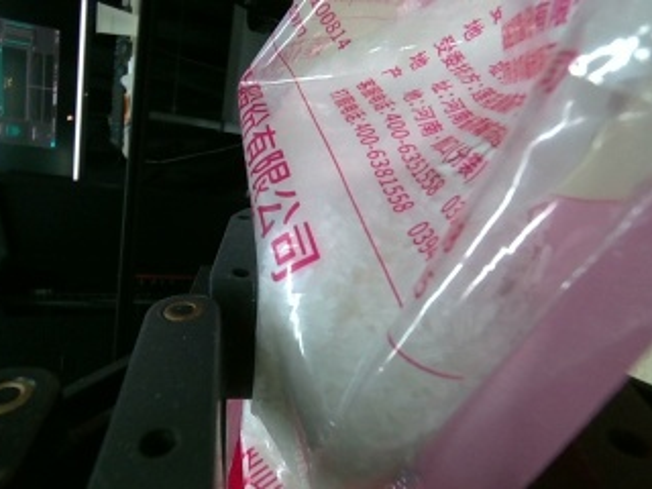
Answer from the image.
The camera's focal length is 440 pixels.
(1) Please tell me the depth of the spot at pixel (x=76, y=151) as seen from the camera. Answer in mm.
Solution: Roughly 1701 mm from the viewpoint.
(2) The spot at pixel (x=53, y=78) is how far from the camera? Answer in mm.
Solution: I'd say 1598 mm.
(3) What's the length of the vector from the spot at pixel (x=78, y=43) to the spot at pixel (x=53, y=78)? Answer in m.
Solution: Around 0.164 m.
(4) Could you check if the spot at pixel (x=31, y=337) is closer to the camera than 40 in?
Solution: No
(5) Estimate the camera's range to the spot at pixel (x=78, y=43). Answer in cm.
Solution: It's about 156.3 cm away.
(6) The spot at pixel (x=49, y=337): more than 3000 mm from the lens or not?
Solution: No
